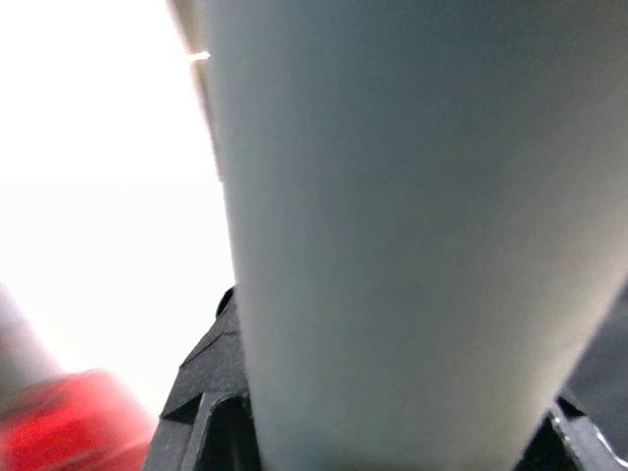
**What's the distance between the leg @ (413, 227) and the spot at (450, 141)?**
roughly 0.9 cm

**Let me check the distance from the spot at (317, 199) to the spot at (592, 204).**
approx 2.8 cm

**Let me know the depth of the spot at (182, 382).**
Looks like 6.5 cm.

**Can you tell how far the spot at (450, 141) is from the camera?**
I'd say 3.8 cm.

**What distance is the leg @ (413, 227) from the camera at?**
Estimated at 4.1 cm.

**At what distance from the camera does the spot at (317, 199) appear?**
Roughly 4.1 cm.

